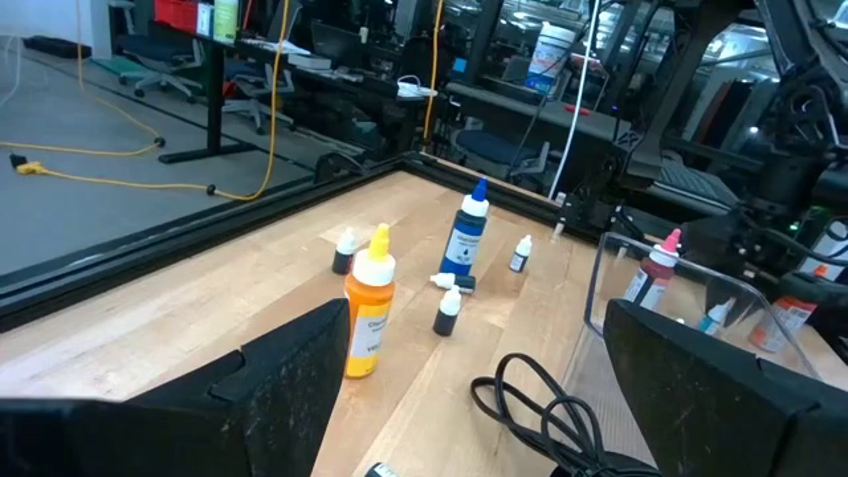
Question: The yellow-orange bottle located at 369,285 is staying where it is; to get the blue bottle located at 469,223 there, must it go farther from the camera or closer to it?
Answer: closer

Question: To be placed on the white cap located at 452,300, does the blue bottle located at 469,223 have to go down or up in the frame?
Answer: down

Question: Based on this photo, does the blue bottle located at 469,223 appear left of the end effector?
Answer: no

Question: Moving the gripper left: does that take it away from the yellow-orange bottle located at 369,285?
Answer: no

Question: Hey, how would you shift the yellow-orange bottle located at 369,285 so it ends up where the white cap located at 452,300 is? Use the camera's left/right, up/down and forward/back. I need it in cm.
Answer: right: 6.3 cm; down: 2.4 cm; forward: 10.4 cm

